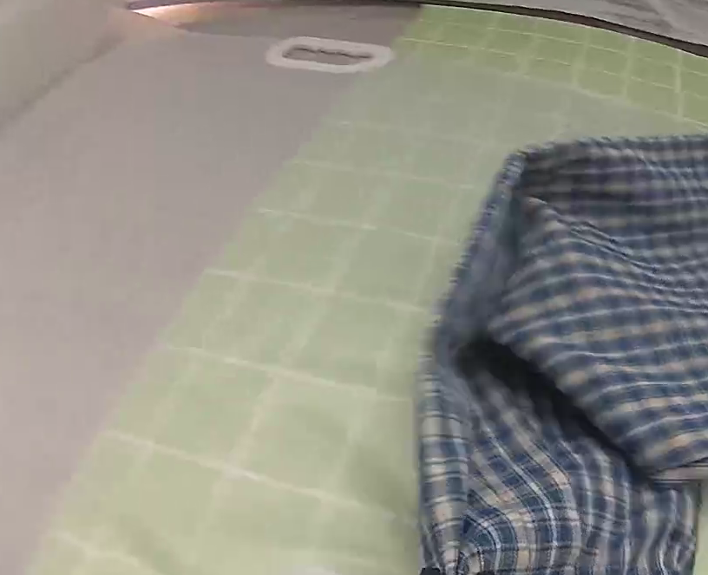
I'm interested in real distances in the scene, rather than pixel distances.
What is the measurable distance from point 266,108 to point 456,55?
0.477 feet

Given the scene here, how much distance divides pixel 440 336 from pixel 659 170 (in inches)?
5.55

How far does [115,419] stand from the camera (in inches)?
9.79

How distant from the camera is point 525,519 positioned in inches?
7.11

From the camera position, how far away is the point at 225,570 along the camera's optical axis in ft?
0.652

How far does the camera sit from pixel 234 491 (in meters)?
0.220

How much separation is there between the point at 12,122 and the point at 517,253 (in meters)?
0.422

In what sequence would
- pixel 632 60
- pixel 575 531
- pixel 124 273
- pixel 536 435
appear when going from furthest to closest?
pixel 632 60
pixel 124 273
pixel 536 435
pixel 575 531

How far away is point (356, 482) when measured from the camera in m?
0.218

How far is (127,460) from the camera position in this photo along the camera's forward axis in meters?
0.234

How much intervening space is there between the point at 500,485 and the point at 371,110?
270mm

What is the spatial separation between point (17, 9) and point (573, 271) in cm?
48.4

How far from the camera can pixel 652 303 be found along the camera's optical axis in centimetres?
24.0

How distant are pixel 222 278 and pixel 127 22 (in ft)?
1.313

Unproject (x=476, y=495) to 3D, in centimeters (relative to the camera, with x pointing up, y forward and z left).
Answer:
(-6.6, 19.5, -3.8)

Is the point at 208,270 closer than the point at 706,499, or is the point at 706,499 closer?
the point at 706,499

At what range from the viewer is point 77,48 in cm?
52.0

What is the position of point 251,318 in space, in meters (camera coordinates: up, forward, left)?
(-0.012, 0.279, 0.044)

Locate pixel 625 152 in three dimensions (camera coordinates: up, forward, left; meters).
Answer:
(0.067, 0.278, -0.121)

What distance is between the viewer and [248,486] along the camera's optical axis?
221 millimetres

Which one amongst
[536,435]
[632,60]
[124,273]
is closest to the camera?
[536,435]

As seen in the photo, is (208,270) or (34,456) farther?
(208,270)

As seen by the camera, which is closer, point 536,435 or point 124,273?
point 536,435
